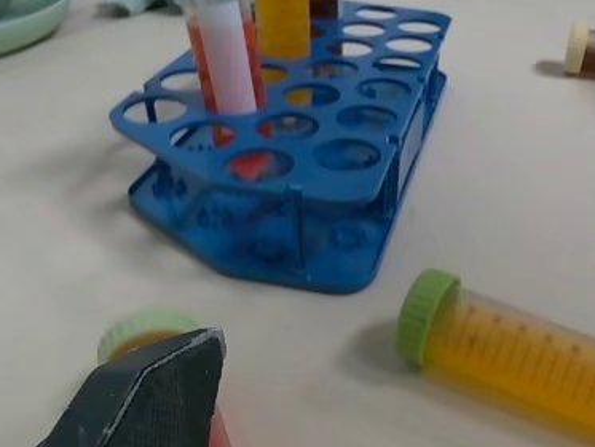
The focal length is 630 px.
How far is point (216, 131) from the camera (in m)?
0.276
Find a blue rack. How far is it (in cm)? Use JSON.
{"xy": [284, 193], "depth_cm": 23.7}
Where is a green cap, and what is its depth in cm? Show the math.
Location: (431, 289)
Edge pixels: (404, 356), (440, 272)
Span in the image = √((440 - 404)² + (356 - 272)²) = 91 px
Real span ≈ 3.1 cm
Depth = focal length · real span / span in the image = 630 · 3.1 / 91 = 21.5 cm
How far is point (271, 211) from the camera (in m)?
0.278
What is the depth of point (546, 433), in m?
0.201
